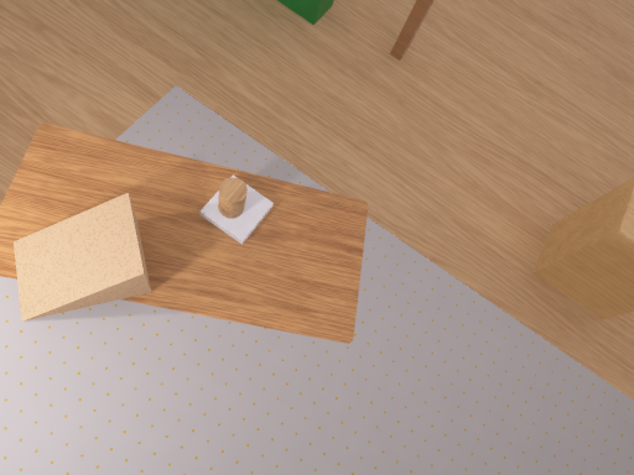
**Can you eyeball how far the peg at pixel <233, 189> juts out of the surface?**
Approx. 7 centimeters

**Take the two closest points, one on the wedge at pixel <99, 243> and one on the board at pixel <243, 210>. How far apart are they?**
Approx. 11 centimeters

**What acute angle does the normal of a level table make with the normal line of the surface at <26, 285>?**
Approx. 29°

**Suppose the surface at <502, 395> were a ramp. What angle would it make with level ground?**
Approx. 0°

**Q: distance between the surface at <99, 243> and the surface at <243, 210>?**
Approx. 25 centimeters

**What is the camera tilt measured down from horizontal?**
Approx. 64°

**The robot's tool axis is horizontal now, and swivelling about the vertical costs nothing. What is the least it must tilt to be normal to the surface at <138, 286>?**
Approx. 0°

